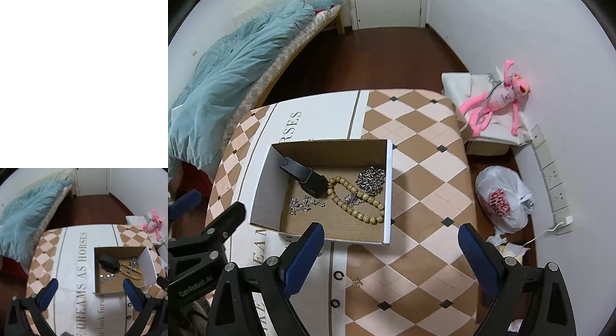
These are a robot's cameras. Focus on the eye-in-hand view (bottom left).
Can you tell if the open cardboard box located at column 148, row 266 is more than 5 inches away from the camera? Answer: Yes
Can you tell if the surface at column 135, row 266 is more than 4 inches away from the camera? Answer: Yes
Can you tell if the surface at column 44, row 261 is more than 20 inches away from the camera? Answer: No
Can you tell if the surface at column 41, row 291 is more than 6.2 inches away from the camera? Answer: No
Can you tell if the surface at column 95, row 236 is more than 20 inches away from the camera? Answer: No
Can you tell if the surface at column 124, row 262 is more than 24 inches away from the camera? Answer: No
